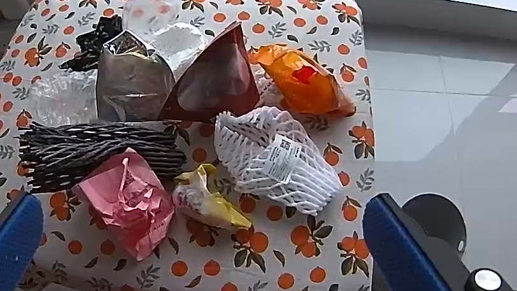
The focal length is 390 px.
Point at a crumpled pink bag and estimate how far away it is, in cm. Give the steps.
Location: (127, 201)
Edge pixels: (101, 165), (162, 241)
Apparent span = sqrt((162 - 101)^2 + (241 - 165)^2) = 97 px
Physical span: about 12.2 cm
Depth = focal length * physical span / apparent span = 390 * 12.2 / 97 = 49.1 cm
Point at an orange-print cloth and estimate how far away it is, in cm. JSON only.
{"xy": [267, 271], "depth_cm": 45.2}
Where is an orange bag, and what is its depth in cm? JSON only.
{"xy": [298, 80], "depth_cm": 54.0}
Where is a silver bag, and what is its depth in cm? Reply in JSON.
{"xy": [134, 77], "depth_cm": 53.2}
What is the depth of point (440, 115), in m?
1.205
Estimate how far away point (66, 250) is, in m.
0.485
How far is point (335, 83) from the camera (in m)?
0.501
